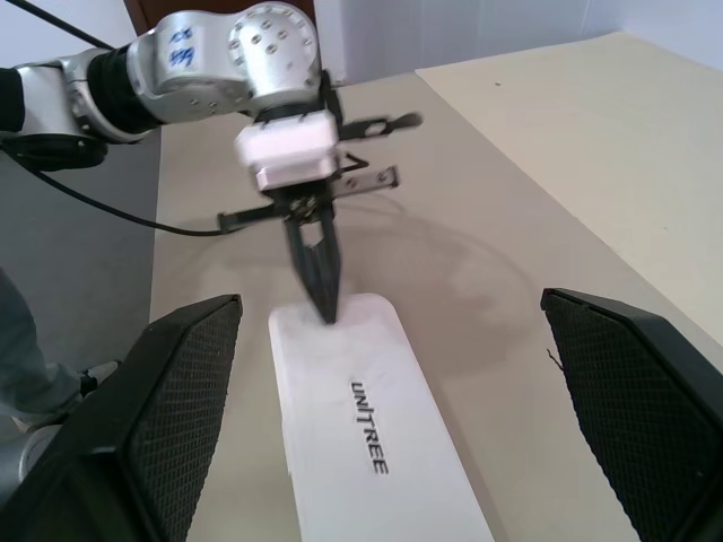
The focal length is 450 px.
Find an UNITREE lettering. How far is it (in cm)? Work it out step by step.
Location: (365, 412)
Endpoints: (357, 382), (379, 473)
Apparent size = √((379 − 357)² + (473 − 382)²) = 94 px
True size ≈ 6.0 cm
Distance from the camera = focal length × true size / apparent size = 450 × 6.0 / 94 = 28.7 cm
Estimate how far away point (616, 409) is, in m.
0.075
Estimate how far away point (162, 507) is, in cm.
6.2
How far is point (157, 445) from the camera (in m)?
0.061
